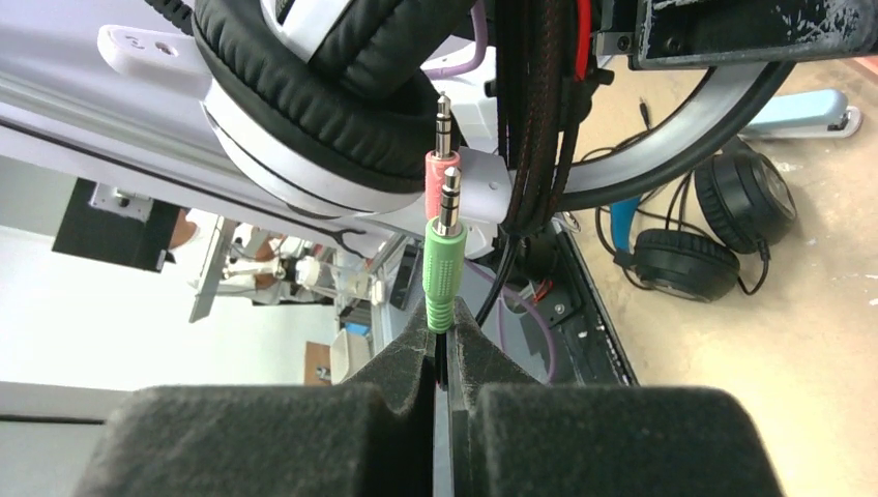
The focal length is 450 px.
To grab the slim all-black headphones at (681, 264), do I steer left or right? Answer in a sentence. To grasp the slim all-black headphones at (681, 264), the jaws have to slide right.
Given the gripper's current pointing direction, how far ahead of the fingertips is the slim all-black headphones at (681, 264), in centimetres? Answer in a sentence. The along-axis distance from the fingertips to the slim all-black headphones at (681, 264) works out to 17.8 centimetres.
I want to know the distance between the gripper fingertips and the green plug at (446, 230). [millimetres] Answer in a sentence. From the fingertips, the distance to the green plug at (446, 230) comes to 60 millimetres.
